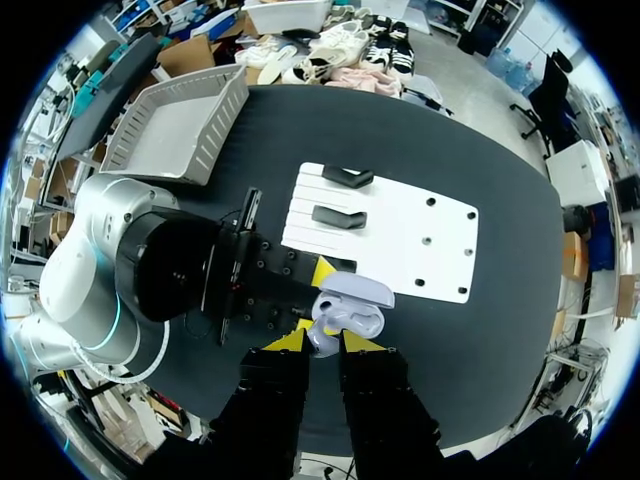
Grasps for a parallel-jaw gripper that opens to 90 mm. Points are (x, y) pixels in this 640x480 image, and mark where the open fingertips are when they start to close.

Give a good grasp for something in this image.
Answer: [[335, 236], [341, 205]]

